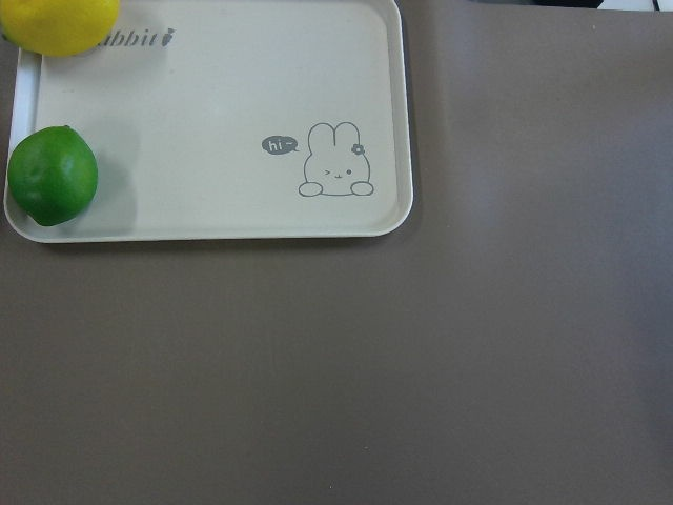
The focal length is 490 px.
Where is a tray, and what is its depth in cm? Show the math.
Position in the image: (235, 118)
Opposite edges: (13, 123), (407, 114)
Size in pixels = sqrt((407 - 13)^2 + (123 - 114)^2) = 394 px
Physical size ≈ 30.8 cm
Depth = focal length * physical size / size in pixels = 490 * 30.8 / 394 = 38.3 cm
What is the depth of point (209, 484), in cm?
34.5
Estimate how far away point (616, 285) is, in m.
0.39
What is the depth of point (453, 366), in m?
0.37
